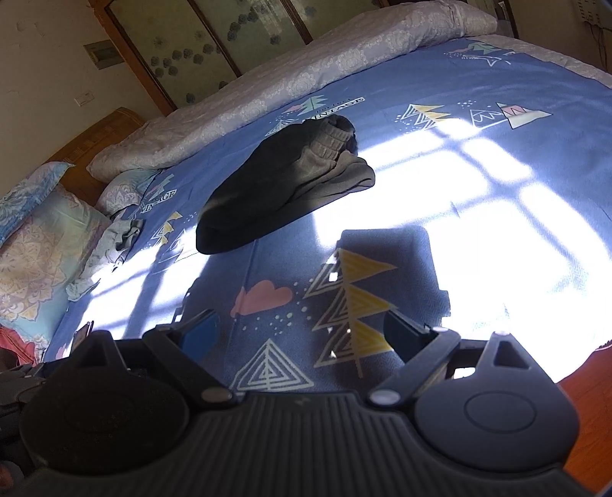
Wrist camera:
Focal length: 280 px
Input: What's the distance from my viewpoint to the spot at pixel [417, 475] in inches? Just the number.
Output: 1.3
Input: What's the spatial distance between the spot at pixel [179, 289] and the spot at pixel [186, 141] in inches? Just the number.
Output: 31.1
Input: Depth of the spot at pixel [155, 128] from the viewer in inches? Just the number.
Output: 57.4
Input: the depth at the spot at pixel [479, 187] in inches? Just the number.
Output: 10.3
Input: Does the spot at pixel [157, 262] appear deeper in the image than the spot at pixel [186, 141]? Reply YES or NO.
Output: NO
